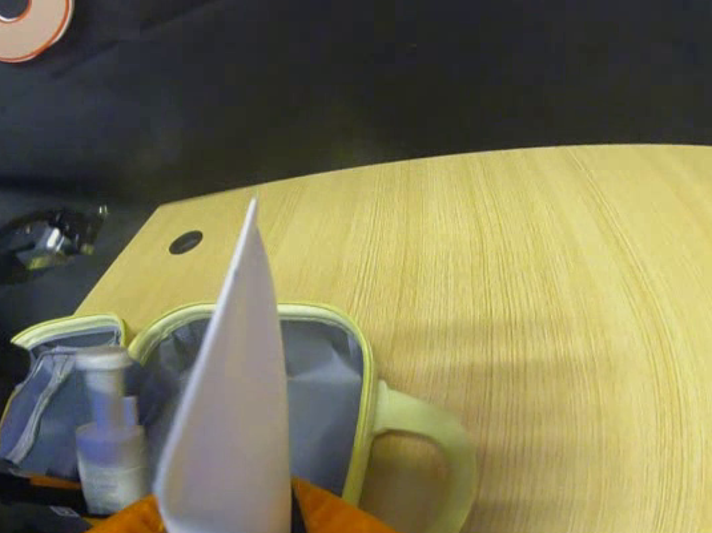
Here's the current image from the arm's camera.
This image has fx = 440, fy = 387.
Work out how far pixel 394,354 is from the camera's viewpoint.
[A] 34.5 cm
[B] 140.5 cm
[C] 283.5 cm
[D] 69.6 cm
A

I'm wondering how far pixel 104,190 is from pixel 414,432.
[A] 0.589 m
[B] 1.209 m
A

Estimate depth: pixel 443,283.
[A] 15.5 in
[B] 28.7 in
A

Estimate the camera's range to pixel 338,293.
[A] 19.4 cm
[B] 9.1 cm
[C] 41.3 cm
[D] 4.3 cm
C

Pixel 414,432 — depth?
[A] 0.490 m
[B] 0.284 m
B

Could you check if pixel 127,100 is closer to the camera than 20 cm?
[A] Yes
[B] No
B

